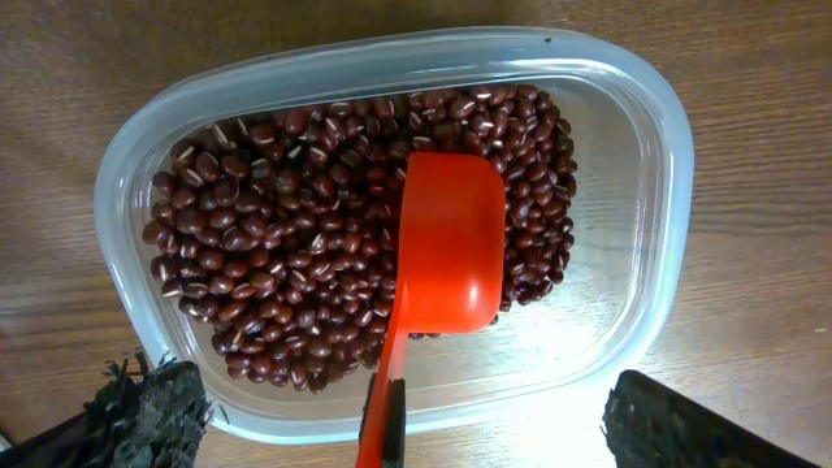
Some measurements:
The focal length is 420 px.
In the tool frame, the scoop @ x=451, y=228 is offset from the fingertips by 0.01 m right, 0.02 m up and 0.04 m forward.
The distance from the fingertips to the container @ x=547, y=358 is 0.16 m.
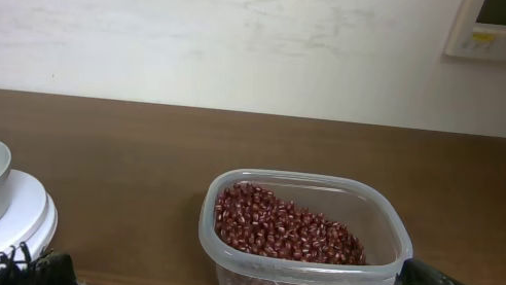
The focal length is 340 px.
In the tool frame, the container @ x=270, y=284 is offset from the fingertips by 0.02 m right, 0.12 m down and 0.11 m forward.
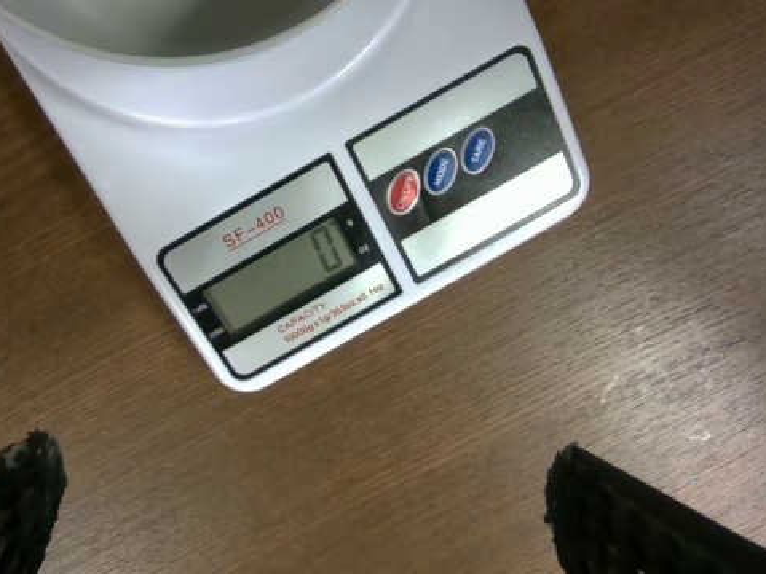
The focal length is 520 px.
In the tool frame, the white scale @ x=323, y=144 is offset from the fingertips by 0.00 m right, 0.04 m up and 0.10 m forward.
